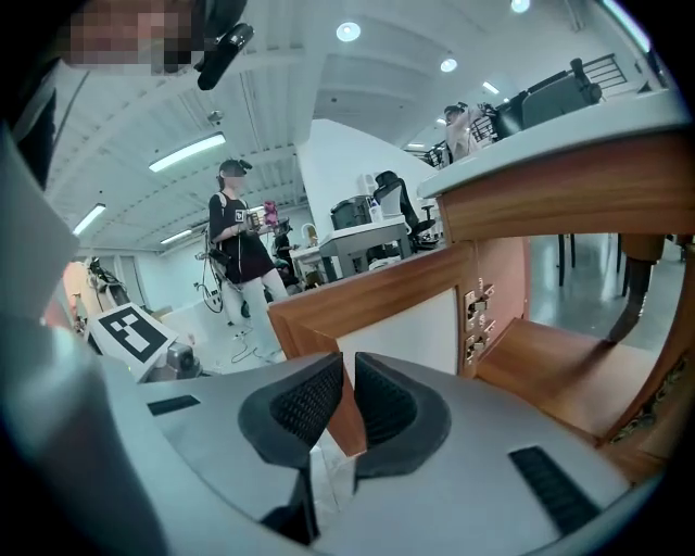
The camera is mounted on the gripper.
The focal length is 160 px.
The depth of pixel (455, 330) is twenty-two centimetres.
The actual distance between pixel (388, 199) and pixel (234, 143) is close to two hundred seventy-four centimetres.
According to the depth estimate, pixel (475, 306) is twenty-two centimetres from the camera.
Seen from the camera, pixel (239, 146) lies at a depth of two hundred thirteen centimetres.
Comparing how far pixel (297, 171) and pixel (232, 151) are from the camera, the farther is pixel (297, 171).
